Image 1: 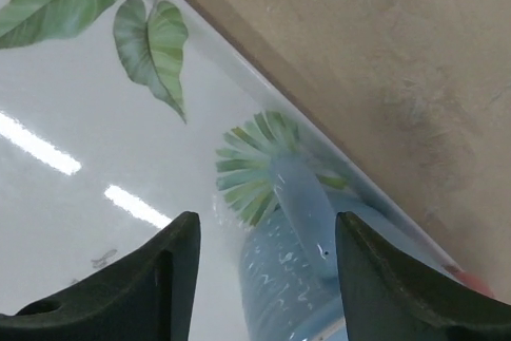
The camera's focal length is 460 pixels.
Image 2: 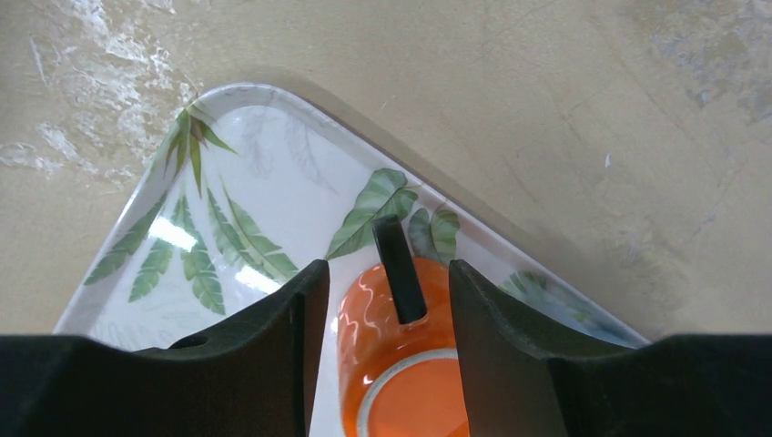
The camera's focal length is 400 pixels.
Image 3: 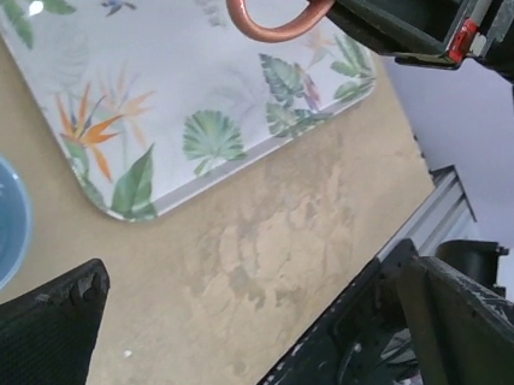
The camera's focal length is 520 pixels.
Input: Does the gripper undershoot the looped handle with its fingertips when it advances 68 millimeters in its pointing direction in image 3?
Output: Yes
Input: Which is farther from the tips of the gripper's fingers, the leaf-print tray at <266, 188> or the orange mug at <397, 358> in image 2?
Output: The leaf-print tray
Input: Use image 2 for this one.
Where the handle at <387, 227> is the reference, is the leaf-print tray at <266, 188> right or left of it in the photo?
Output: Left
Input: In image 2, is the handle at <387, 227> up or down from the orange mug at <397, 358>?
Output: Up
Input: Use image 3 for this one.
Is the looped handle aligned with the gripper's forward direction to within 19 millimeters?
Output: Yes
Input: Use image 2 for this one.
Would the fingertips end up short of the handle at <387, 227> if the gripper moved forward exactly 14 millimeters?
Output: Yes
